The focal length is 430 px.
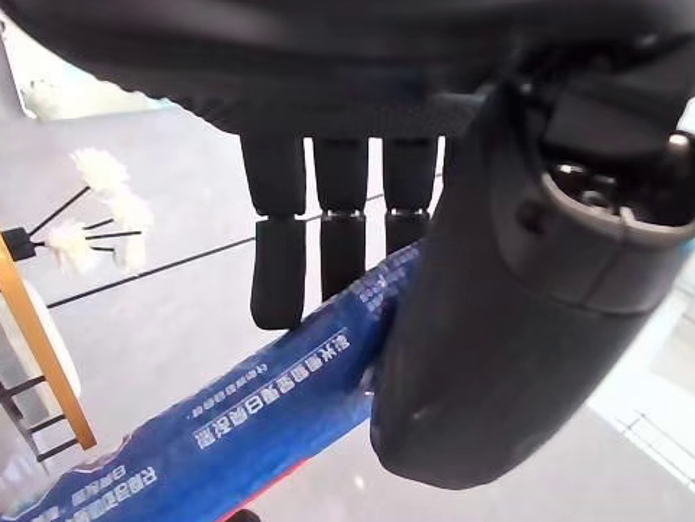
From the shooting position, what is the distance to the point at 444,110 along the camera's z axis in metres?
0.104

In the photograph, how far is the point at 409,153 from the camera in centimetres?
14.2

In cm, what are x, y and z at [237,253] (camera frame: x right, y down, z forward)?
(-15.4, -1.0, 64.3)

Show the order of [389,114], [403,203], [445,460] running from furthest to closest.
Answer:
[403,203], [389,114], [445,460]

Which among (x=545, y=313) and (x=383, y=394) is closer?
(x=545, y=313)

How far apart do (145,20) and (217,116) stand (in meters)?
0.046

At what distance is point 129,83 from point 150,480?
102mm

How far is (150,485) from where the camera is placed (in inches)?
4.69

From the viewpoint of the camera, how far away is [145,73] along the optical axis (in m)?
0.057

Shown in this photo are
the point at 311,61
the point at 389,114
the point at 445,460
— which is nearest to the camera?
the point at 311,61

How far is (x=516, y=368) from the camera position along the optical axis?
0.061 metres

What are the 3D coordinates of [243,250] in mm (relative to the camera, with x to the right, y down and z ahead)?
(-147, -15, 647)

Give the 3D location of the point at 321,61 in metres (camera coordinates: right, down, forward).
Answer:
(-0.003, -0.022, 0.049)

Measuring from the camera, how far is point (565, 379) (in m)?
0.060

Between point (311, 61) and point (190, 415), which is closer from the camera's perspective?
point (311, 61)

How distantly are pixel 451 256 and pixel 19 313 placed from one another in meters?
0.382

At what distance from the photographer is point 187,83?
58 millimetres

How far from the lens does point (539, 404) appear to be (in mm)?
63

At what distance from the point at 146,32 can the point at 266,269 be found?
0.346 feet

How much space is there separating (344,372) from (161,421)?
0.180ft

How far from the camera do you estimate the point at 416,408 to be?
0.074 meters

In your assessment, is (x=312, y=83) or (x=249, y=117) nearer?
(x=312, y=83)
